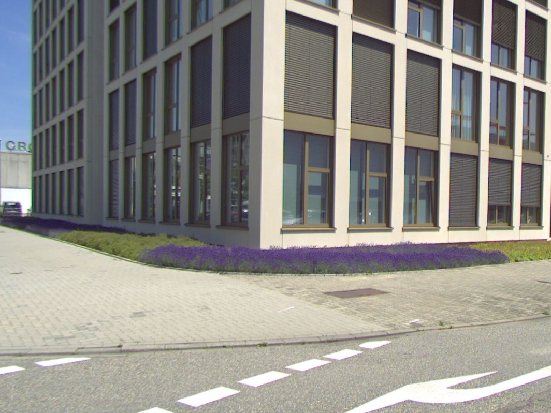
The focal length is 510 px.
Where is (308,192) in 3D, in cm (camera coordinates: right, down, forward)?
(111, -45, 1700)

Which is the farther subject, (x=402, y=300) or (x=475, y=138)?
(x=475, y=138)

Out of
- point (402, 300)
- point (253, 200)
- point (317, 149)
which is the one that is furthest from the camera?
point (317, 149)

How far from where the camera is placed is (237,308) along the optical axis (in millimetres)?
8533

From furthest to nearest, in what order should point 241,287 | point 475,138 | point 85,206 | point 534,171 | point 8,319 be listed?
point 85,206 → point 534,171 → point 475,138 → point 241,287 → point 8,319

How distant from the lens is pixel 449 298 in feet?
31.1

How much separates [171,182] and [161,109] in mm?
2946

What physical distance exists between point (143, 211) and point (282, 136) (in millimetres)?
11169

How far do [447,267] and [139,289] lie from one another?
8.30 metres

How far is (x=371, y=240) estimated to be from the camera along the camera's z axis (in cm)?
1791

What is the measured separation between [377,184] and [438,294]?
30.2 ft

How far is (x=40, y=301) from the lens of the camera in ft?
29.5

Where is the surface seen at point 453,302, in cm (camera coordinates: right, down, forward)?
(329, 171, 911)

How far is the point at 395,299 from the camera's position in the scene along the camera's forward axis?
925 centimetres

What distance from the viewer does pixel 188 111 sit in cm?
2029

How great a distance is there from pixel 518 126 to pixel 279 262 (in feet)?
53.2

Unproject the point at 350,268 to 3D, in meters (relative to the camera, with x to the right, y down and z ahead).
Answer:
(1.82, 1.46, 12.32)

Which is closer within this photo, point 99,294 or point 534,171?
point 99,294

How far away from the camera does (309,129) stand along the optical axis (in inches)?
653

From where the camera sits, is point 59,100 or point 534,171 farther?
point 59,100

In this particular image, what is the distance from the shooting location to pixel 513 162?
22846 millimetres

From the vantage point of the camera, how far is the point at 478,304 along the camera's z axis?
912cm

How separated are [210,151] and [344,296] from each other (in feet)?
33.3
